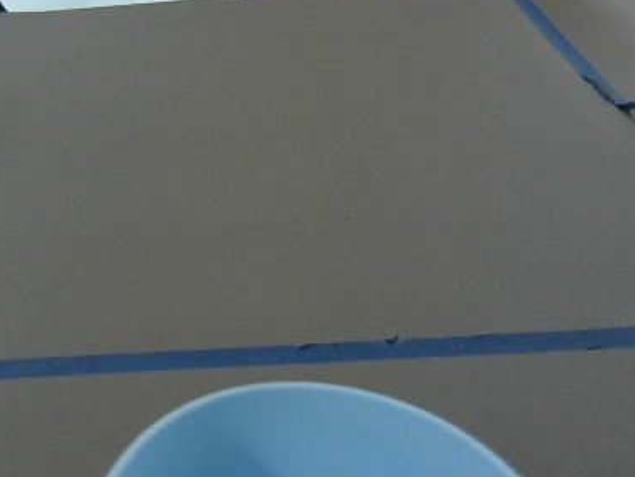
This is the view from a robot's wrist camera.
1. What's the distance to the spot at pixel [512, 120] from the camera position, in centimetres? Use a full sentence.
From the viewpoint of this photo, the spot at pixel [512, 120] is 40.9cm away.
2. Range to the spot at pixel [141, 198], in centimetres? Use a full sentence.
The spot at pixel [141, 198] appears at a camera distance of 36.0cm.
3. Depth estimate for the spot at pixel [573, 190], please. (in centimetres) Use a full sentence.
The spot at pixel [573, 190] appears at a camera distance of 35.2cm.
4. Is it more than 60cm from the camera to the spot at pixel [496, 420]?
no
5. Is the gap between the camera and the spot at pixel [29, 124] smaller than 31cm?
no
